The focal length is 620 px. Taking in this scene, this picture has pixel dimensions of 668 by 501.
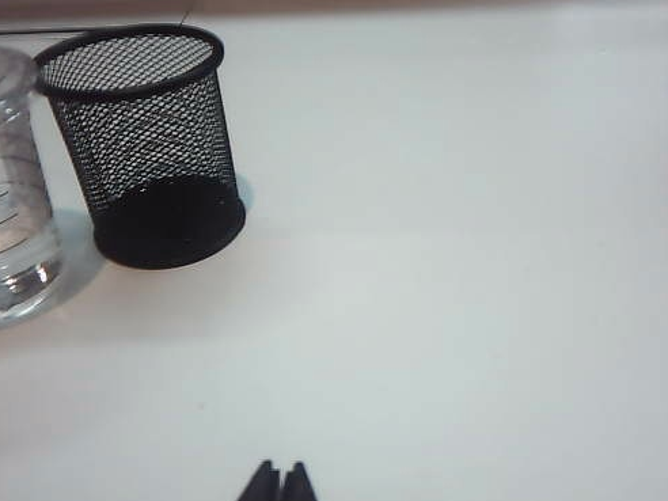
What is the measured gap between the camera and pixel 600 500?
0.696ft

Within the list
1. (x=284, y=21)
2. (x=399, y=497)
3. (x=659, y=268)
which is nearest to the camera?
(x=399, y=497)

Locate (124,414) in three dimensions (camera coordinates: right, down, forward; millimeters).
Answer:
(-83, 65, 247)

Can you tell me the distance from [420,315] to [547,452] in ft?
0.269

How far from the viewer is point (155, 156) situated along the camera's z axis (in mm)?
295

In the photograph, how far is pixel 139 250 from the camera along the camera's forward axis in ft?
1.038

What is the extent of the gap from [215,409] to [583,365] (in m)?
0.153

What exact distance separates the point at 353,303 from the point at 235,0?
1.620 ft

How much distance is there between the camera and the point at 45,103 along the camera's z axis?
48.5 cm

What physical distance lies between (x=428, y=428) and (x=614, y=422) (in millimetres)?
71

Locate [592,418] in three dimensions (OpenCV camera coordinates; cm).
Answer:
(10.0, 6.5, 23.8)

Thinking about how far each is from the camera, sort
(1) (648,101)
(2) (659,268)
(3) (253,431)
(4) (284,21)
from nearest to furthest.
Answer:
(3) (253,431) < (2) (659,268) < (1) (648,101) < (4) (284,21)

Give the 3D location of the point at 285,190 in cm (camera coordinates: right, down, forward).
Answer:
(-2.9, -3.6, 37.2)

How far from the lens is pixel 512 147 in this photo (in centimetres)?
40.3

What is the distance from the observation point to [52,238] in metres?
0.297

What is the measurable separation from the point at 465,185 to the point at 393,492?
0.205 metres

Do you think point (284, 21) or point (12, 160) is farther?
point (284, 21)

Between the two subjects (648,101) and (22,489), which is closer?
(22,489)

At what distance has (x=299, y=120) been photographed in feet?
1.463

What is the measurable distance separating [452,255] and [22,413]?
0.207 meters

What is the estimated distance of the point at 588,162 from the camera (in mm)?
386

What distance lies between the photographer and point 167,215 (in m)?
0.312

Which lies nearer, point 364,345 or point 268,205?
point 364,345
